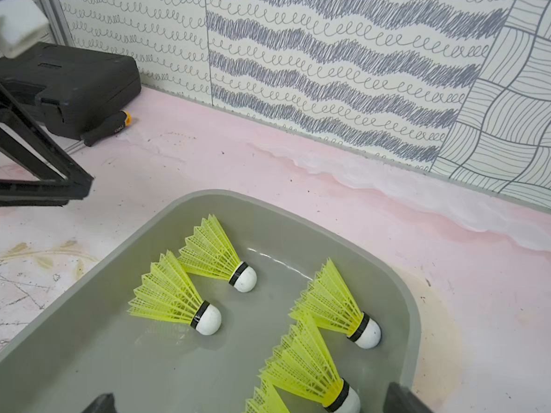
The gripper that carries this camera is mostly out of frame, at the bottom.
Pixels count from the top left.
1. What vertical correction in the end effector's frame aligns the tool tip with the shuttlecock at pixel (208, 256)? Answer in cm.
7.2 down
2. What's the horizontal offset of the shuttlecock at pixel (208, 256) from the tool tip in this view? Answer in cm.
4.3 to the left
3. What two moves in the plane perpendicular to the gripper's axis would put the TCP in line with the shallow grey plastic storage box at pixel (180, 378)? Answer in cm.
6.2 to the left / 14.2 down
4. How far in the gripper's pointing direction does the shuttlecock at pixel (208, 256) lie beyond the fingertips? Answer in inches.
8.0
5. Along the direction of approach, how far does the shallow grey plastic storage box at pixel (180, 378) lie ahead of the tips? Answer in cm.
12.7
